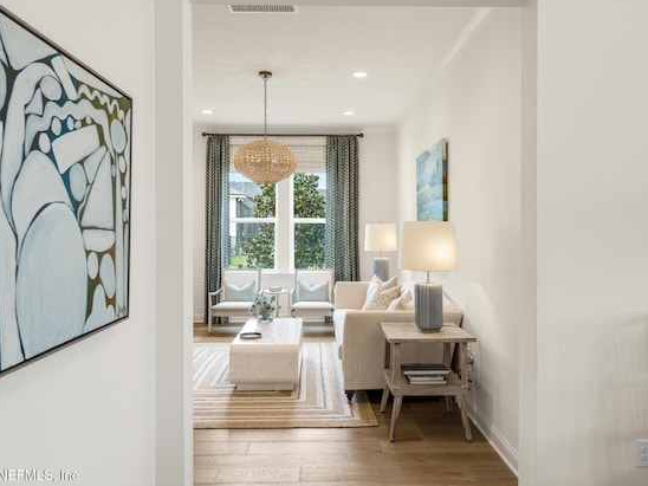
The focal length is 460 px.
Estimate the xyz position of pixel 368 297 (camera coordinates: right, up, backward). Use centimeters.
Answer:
(50, -61, -517)

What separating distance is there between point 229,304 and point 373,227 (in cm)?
217

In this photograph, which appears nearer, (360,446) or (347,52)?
(360,446)

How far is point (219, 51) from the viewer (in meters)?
3.81

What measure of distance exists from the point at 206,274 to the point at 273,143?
8.69ft

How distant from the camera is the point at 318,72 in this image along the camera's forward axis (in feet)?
14.2

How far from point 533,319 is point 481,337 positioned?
143 cm

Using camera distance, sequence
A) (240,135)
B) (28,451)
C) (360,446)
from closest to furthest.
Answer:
(28,451) → (360,446) → (240,135)

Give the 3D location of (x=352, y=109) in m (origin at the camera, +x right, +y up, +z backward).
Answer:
(0.36, 1.64, -5.65)

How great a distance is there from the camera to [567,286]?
1.81 metres

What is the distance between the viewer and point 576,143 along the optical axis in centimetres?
180

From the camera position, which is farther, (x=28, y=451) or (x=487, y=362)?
(x=487, y=362)

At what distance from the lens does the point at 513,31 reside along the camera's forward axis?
267 cm

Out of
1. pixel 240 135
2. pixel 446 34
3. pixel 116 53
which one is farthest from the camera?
pixel 240 135

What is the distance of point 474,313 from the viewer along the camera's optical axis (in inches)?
132

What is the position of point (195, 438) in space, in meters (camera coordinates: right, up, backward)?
(-0.83, -1.27, -2.98)

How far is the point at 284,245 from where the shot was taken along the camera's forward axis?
22.4 feet

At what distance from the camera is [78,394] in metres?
1.27

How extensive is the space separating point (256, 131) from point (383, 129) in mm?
1877

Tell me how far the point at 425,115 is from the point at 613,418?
3628 mm

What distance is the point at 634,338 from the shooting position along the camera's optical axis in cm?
182

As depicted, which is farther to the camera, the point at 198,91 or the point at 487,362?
the point at 198,91

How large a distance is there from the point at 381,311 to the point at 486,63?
1903 mm
